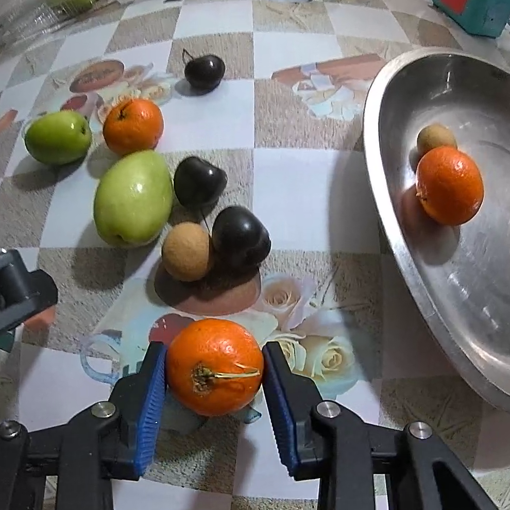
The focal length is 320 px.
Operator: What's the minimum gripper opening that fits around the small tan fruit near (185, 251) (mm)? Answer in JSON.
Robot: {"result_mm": 23}
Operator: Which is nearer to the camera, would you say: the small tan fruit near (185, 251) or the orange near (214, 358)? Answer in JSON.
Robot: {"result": "orange"}
